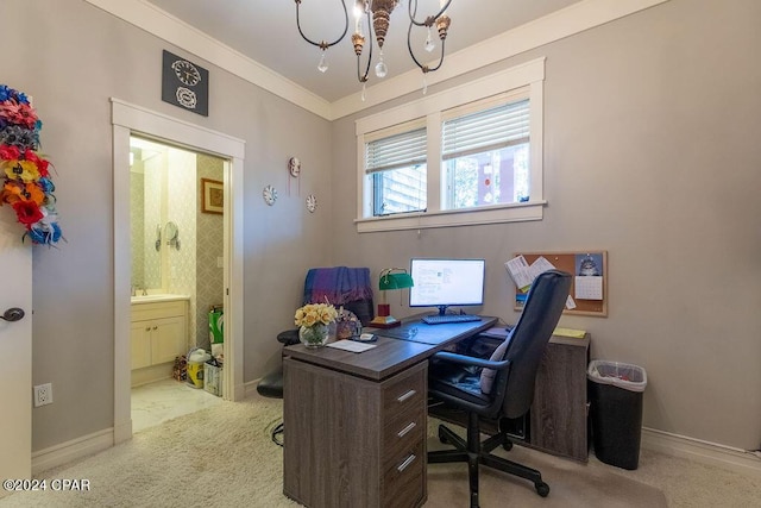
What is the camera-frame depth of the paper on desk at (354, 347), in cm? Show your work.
Edge pixels: (326, 346), (376, 346)
Physical span across the view ≈ 25.4 cm
Apparent span = 376 - 326 = 50 px
Focal length ≈ 340 px
Depth = focal length × physical span / apparent span = 340 × 25.4 / 50 = 172.7 cm
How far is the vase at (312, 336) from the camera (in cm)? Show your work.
Edge pixels: (298, 335), (329, 335)
Physical span across the view ≈ 15.2 cm
Apparent span = 329 - 298 = 31 px
Depth = focal length × physical span / apparent span = 340 × 15.2 / 31 = 166.7 cm
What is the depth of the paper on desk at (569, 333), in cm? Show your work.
Edge pixels: (553, 331), (585, 335)
Physical span across the view ≈ 21.2 cm
Apparent span = √((585 - 553)² + (335 - 331)²) = 32 px
Depth = focal length × physical span / apparent span = 340 × 21.2 / 32 = 225.2 cm
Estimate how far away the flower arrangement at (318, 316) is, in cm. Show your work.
Edge pixels: (294, 318), (337, 313)
Physical span across the view ≈ 21.4 cm
Apparent span = √((337 - 294)² + (318 - 313)²) = 43 px
Depth = focal length × physical span / apparent span = 340 × 21.4 / 43 = 169.2 cm
